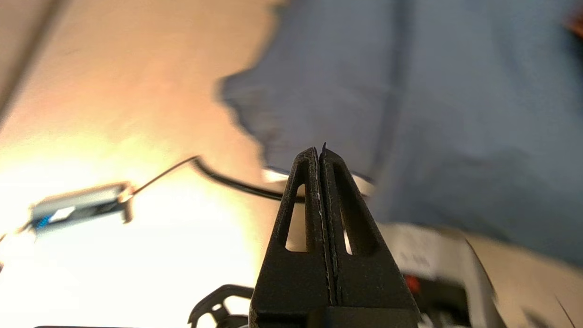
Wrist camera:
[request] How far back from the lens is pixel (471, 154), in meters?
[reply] 0.366 meters
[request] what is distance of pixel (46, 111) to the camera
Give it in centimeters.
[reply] 93.2 centimeters
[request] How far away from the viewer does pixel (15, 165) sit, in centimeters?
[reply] 89.9 centimeters
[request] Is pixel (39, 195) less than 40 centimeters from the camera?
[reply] no
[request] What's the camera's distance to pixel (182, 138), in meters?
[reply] 0.975 meters
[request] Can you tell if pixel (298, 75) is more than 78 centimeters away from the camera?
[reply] no
